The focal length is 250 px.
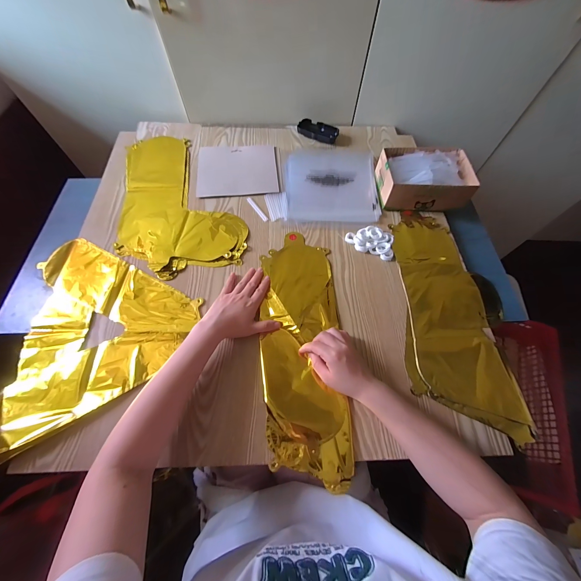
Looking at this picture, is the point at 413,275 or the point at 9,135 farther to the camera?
the point at 9,135

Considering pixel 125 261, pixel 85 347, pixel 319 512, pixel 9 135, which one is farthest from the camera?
pixel 9 135

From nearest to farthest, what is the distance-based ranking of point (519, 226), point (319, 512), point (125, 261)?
point (319, 512), point (125, 261), point (519, 226)

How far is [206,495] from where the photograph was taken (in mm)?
512

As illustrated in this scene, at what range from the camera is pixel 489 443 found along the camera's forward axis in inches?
15.20

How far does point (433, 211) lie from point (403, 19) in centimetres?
51.1

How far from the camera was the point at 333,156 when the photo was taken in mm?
674

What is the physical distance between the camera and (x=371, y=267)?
1.711ft

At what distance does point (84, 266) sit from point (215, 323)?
0.324 m

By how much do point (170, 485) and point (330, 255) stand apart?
3.285ft

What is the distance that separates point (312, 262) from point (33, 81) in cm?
95.7

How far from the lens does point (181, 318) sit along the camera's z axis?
465mm

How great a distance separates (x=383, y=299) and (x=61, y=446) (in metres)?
0.566

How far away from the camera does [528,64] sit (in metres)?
0.633

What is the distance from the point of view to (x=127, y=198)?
23.29 inches

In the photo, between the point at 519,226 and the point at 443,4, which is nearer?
the point at 443,4

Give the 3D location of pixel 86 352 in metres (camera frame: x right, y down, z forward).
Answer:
(-0.348, 0.106, 0.435)

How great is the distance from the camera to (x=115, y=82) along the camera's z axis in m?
0.761

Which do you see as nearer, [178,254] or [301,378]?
[301,378]

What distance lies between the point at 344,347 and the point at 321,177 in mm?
443

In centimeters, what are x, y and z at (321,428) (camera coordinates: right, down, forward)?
(4.7, 20.7, 38.4)

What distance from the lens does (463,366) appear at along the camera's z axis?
1.421 ft

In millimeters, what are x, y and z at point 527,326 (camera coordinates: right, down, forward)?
(759, 117, 814)
